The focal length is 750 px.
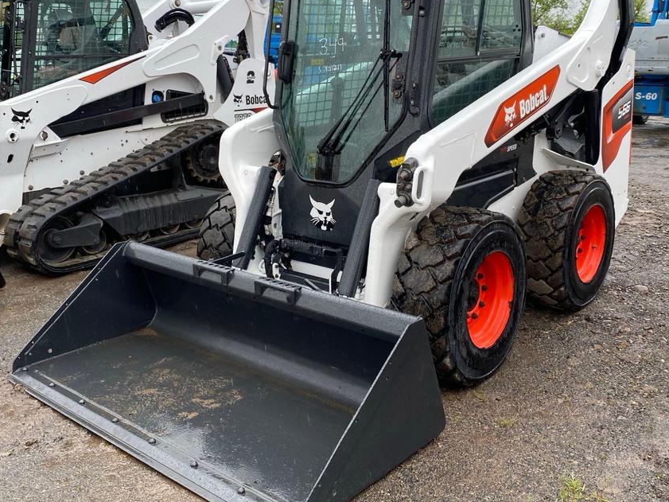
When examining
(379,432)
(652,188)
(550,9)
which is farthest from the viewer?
(550,9)

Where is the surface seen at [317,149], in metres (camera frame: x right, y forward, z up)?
(-0.09, 3.86, 0.53)

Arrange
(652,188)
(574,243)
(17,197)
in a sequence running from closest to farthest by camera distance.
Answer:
(574,243) < (17,197) < (652,188)

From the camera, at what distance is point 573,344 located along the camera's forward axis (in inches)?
169

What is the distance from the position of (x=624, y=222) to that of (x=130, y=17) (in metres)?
4.97

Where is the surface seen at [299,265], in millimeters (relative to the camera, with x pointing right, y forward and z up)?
(-187, 3995, -75)

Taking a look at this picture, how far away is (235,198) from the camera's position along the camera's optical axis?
4.07m

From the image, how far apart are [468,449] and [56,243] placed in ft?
12.5

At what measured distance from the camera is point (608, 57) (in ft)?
15.1

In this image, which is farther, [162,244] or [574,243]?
[162,244]

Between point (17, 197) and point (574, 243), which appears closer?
point (574, 243)

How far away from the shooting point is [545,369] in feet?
13.0

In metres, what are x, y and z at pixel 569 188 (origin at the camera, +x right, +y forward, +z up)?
(1.39, 4.42, 0.37)

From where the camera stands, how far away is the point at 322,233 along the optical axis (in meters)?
3.86

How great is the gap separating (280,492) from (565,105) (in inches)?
118

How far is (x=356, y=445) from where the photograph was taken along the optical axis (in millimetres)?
2722

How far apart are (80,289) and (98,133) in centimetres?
288

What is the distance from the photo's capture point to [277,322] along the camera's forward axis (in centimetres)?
350

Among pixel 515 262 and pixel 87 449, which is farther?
pixel 515 262

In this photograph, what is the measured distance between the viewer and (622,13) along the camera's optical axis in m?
4.61

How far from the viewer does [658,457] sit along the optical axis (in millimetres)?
3131

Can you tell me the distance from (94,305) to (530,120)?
251 centimetres

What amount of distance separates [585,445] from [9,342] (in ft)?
10.7
